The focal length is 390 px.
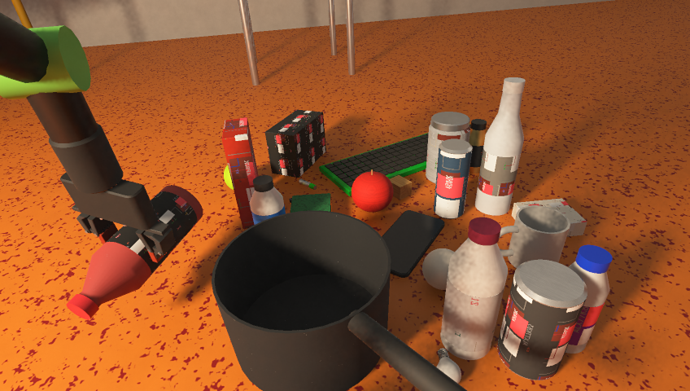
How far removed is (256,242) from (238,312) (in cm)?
9.2

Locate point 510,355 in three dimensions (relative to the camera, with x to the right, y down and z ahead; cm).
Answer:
(18.1, 17.5, 42.2)

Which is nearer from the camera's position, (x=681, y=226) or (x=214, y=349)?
(x=214, y=349)

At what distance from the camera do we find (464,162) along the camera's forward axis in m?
0.620

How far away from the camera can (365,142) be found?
98.1cm

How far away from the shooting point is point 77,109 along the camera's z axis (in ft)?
1.180

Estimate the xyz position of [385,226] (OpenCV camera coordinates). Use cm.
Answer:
(7.1, 5.3, 67.6)

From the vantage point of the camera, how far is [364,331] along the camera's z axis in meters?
0.350

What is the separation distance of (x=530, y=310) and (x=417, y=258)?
223 mm

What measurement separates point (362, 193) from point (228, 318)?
0.351m

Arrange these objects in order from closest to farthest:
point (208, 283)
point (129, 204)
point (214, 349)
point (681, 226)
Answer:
point (129, 204)
point (214, 349)
point (208, 283)
point (681, 226)

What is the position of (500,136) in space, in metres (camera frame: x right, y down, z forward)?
(0.247, -0.094, 0.615)

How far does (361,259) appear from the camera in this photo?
20.64 inches

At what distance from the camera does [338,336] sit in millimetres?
370

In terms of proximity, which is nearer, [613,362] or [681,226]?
[613,362]

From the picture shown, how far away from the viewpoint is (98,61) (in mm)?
2016

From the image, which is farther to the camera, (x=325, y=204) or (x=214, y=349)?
(x=325, y=204)

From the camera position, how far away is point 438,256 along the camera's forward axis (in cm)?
52.0

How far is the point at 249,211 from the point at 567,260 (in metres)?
0.515

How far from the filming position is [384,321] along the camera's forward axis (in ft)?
1.419

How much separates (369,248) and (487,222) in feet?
0.544

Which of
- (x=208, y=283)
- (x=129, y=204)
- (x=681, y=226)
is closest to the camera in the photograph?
(x=129, y=204)

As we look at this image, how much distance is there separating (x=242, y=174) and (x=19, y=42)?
37.1cm
